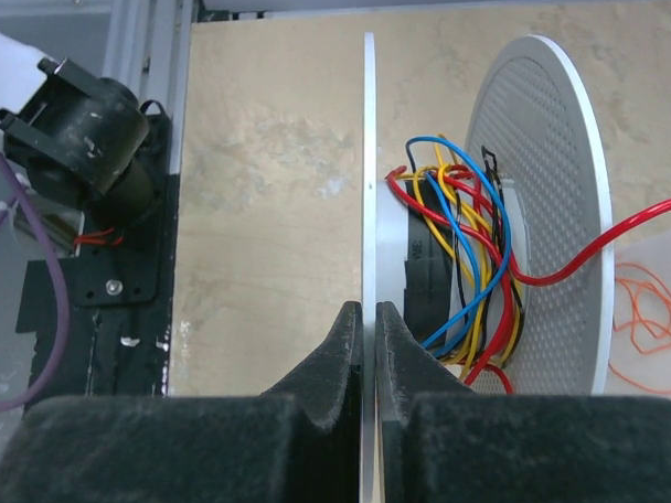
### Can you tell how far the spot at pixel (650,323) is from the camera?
15.6 in

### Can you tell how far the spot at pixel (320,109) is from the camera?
20.0 in

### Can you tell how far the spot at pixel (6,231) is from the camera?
18.2 in

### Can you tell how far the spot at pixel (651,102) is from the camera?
19.4 in

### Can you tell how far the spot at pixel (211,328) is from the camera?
16.6 in

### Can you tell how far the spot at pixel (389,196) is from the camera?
7.6 in

